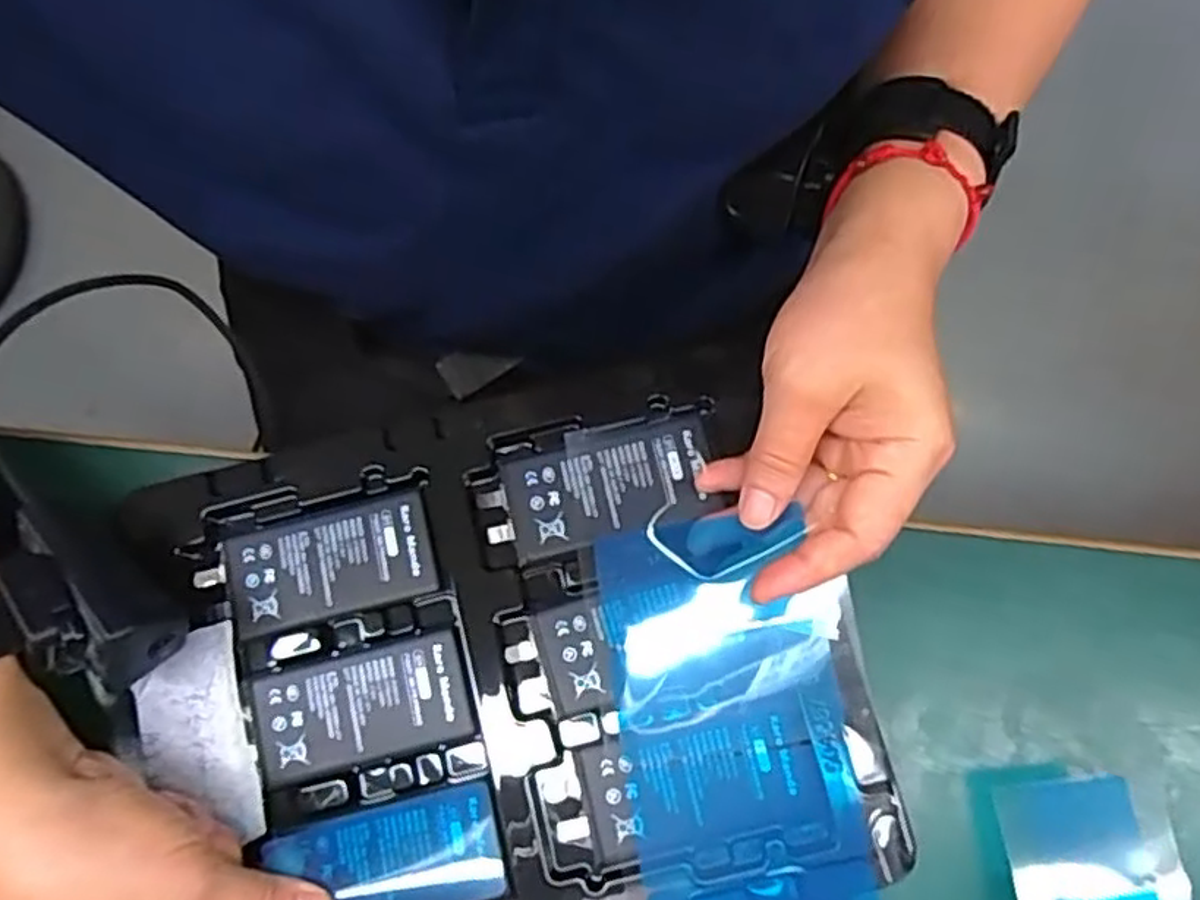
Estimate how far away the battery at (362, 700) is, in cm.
34.3
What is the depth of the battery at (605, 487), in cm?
35.7
